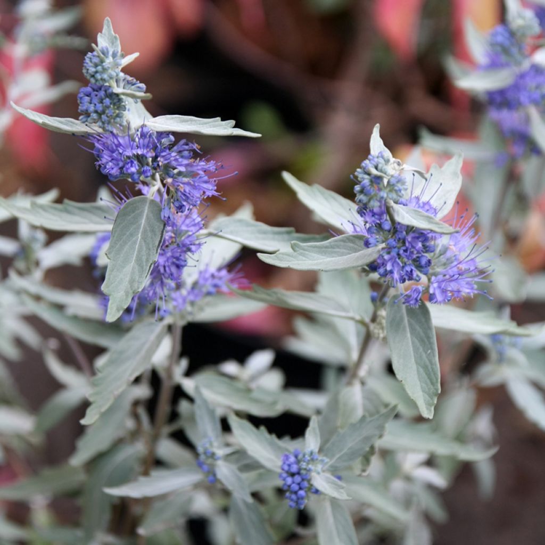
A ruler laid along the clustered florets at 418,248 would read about 4 cm.
